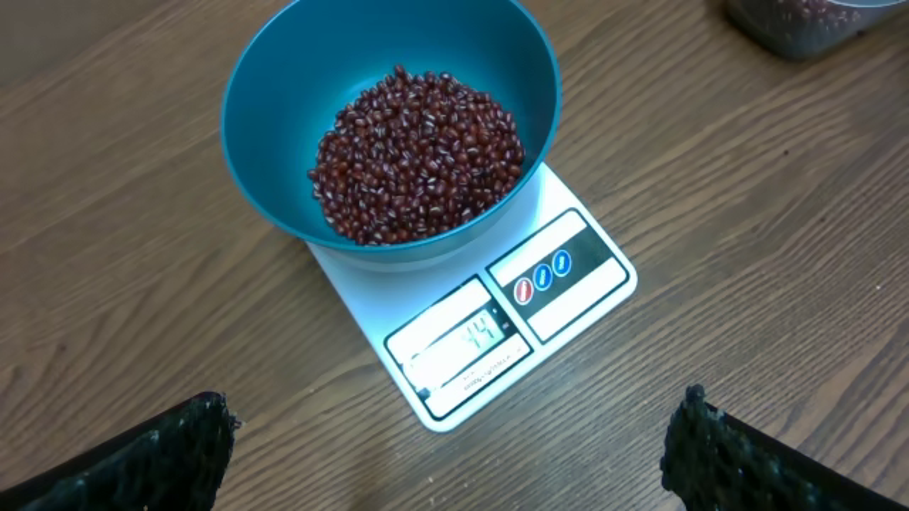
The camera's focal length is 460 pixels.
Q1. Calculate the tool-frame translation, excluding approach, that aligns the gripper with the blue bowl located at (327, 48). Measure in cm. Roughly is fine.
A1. 8 to the left, 6 up

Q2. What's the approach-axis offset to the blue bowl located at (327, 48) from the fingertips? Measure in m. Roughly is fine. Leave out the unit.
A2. 0.23

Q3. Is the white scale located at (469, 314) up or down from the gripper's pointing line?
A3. down

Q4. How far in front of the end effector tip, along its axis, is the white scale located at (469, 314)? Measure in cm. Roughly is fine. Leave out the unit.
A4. 15

